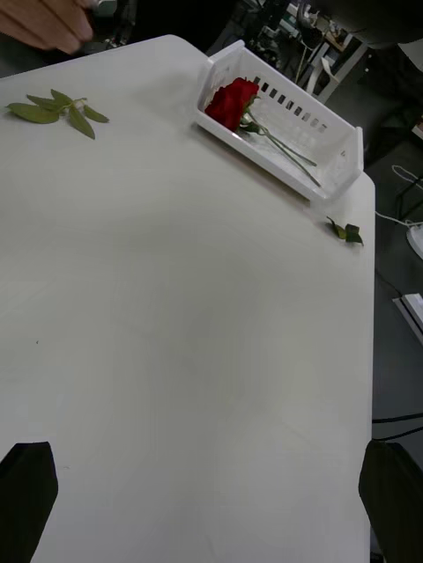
Q1. Distance of the surface at (295,542) from camera < 20 centimeters? (Y/N)
A1. N

Q2. Estimate the distance between the camera and the surface at (377,208). (in centimeters)
A2. 297.4

Q3. Depth check: which is nearer the camera, the surface at (57,149) or the surface at (191,554)?
A3. surface at (191,554)

Q4. Compare the depth of the surface at (89,522) and the surface at (88,167). Which is farther?
A4. surface at (88,167)

Q5. How far is the surface at (315,240) from where the picture was taken, in centimeters?
A5. 67.4

Q6. How far is the surface at (88,167) located from the surface at (295,542), in centimeters?
A6. 52.3

Q7. What's the spatial distance between the surface at (191,554) and the surface at (377,208), in centimeters?
A7. 317.9

Q8. Next, the distance between the surface at (89,522) and the surface at (315,240). (in centimeters)
A8. 57.2

